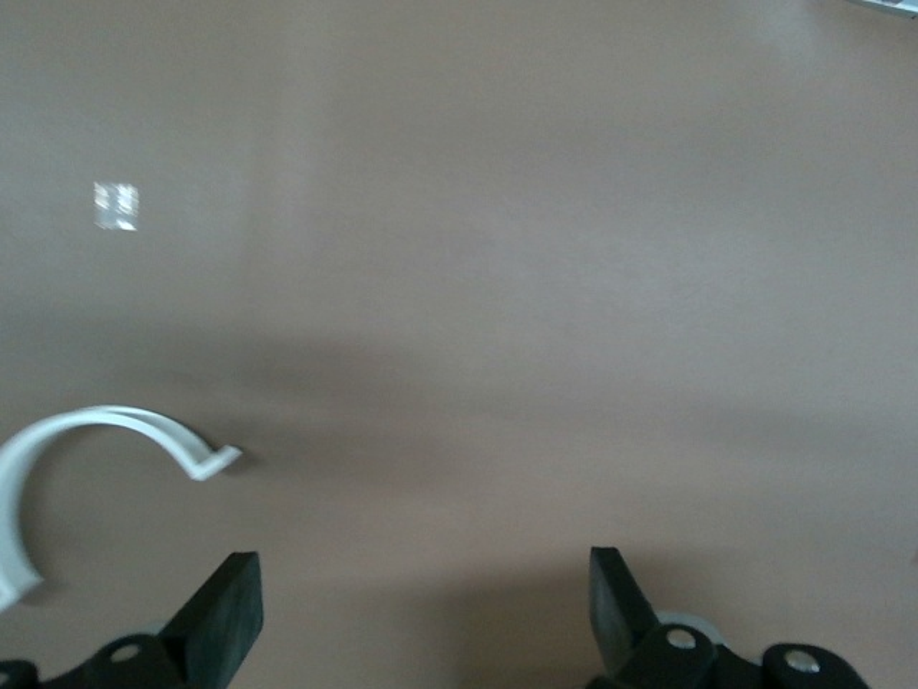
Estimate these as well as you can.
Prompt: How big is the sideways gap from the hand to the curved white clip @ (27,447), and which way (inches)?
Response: From here, 11.6 inches left.

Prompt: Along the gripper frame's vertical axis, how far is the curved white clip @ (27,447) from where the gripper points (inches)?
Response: Move the gripper 1.0 inches down.

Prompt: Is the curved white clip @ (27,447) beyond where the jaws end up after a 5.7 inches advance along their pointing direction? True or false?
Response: true

